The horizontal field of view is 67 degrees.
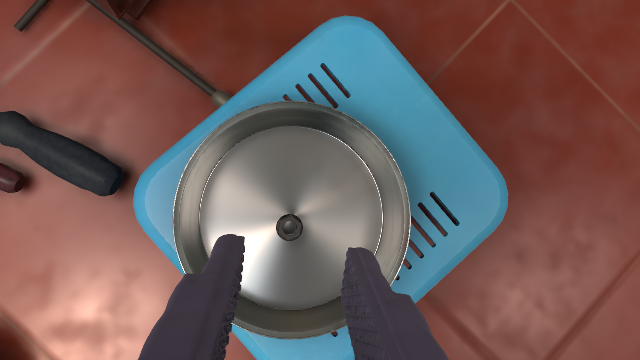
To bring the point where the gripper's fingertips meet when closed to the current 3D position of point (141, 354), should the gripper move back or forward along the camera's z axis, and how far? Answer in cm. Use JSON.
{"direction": "back", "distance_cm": 9.6}

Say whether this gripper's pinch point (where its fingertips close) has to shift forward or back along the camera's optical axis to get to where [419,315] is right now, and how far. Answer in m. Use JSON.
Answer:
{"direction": "back", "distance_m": 0.059}

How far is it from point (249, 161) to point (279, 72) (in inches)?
2.75

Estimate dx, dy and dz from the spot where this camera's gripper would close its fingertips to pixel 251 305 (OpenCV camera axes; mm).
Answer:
(-35, 47, 117)

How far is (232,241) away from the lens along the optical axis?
7.46 inches

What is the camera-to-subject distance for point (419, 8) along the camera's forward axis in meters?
0.517

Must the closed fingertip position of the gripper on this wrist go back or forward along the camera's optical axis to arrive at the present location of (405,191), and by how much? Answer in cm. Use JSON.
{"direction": "forward", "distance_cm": 10.7}

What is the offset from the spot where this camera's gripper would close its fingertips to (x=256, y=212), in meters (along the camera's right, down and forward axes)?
(-0.032, -0.015, 0.125)

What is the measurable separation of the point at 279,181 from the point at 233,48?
0.727 feet

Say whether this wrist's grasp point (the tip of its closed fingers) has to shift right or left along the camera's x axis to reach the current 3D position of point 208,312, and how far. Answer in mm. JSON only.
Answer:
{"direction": "left", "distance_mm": 19}

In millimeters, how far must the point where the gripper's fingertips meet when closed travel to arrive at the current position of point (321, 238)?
129

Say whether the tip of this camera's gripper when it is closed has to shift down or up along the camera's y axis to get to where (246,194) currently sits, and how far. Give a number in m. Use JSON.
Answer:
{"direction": "up", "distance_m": 0.027}

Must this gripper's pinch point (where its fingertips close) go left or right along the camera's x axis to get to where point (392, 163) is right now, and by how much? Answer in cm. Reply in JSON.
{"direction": "right", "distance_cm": 5.8}

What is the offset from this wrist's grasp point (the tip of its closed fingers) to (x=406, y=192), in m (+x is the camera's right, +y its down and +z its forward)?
(0.067, -0.029, 0.105)

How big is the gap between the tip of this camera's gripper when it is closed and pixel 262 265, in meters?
0.129

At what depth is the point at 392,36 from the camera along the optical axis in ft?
1.681

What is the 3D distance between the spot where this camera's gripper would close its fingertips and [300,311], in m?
0.133

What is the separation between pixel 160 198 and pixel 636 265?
503 millimetres

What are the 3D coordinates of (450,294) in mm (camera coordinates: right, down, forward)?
(137, 120, 506)

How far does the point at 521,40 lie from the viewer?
1.727ft
